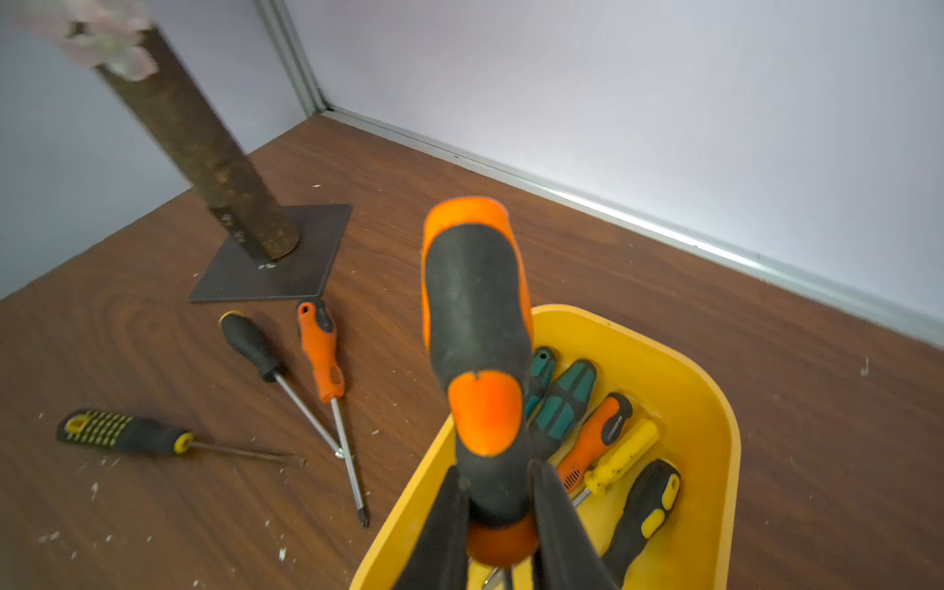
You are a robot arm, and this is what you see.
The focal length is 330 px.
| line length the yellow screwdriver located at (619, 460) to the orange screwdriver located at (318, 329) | 0.274m |
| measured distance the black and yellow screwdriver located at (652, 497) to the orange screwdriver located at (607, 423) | 0.050m |
